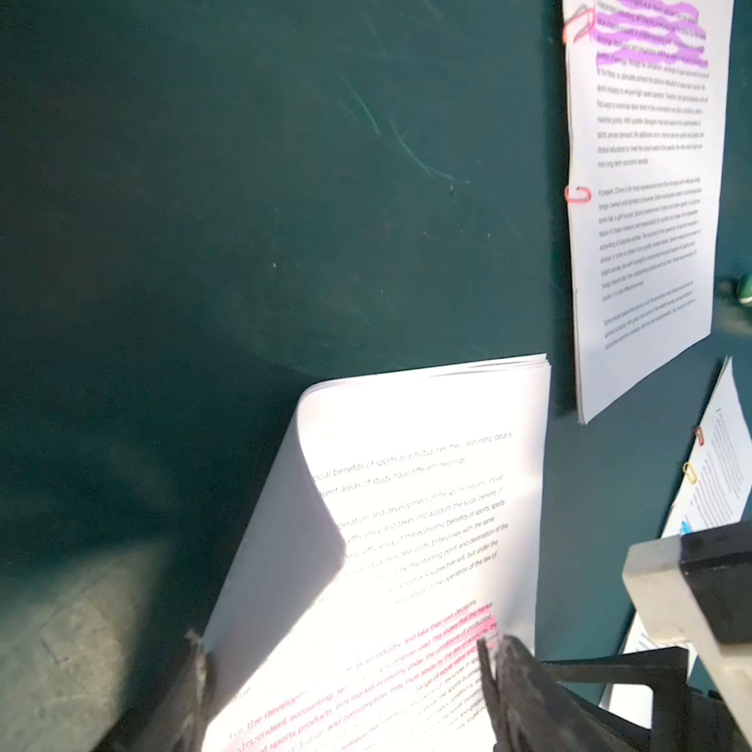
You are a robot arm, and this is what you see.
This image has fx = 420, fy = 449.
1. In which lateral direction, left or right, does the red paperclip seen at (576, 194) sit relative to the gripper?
Confirmed: right.
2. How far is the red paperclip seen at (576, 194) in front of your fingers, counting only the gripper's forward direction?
Roughly 7 inches ahead of the tips.
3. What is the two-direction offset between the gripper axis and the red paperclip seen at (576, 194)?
It's 4 inches to the right and 3 inches up in the gripper's frame.
